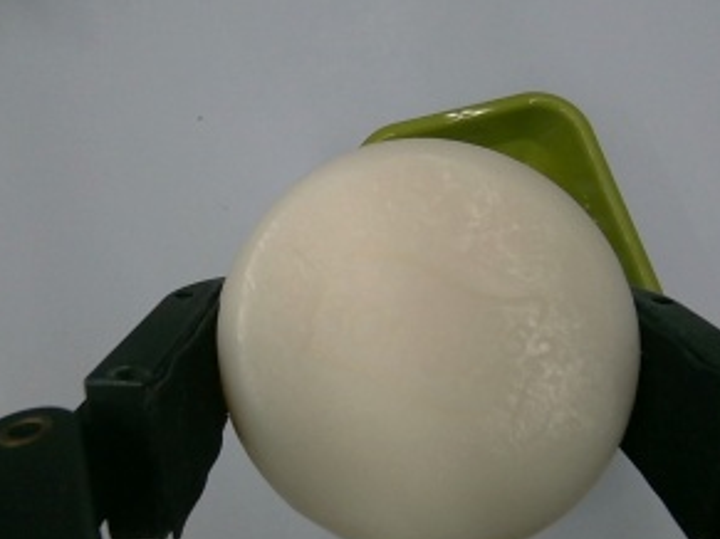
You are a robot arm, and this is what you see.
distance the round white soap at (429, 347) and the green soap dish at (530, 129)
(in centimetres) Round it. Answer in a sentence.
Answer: The green soap dish at (530, 129) lies at a distance from the round white soap at (429, 347) of about 17cm.
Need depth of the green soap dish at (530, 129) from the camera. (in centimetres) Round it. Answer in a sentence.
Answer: Relative to the camera, the green soap dish at (530, 129) sits at a depth of 21cm.
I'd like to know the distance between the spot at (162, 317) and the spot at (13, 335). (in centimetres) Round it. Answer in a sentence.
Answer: The spot at (162, 317) and the spot at (13, 335) sit about 18cm from each other.
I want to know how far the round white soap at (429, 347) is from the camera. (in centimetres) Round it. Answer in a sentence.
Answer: The distance from the camera to the round white soap at (429, 347) comes out to 7cm.
